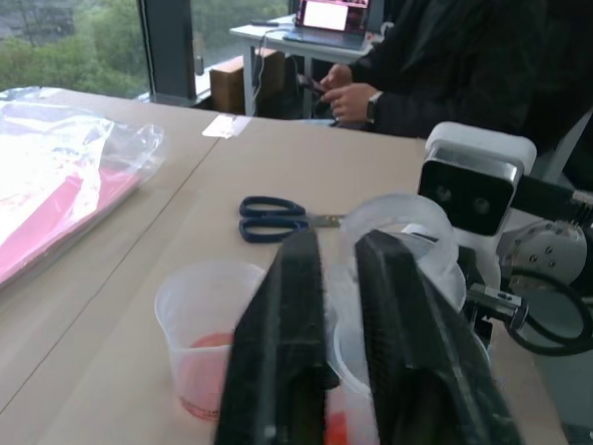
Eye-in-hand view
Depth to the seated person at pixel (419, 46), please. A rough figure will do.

around 35 inches

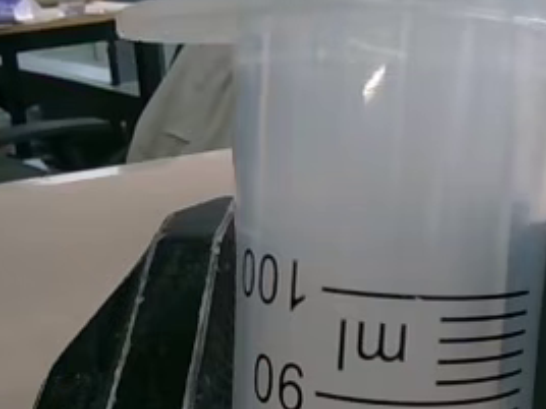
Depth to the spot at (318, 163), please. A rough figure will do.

around 3 inches

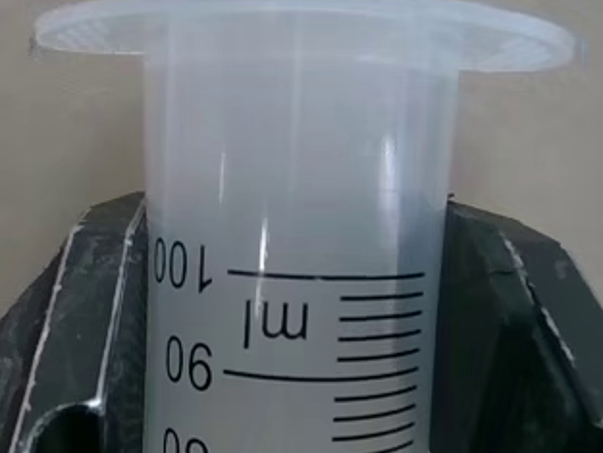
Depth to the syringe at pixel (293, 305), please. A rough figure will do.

around 3 inches

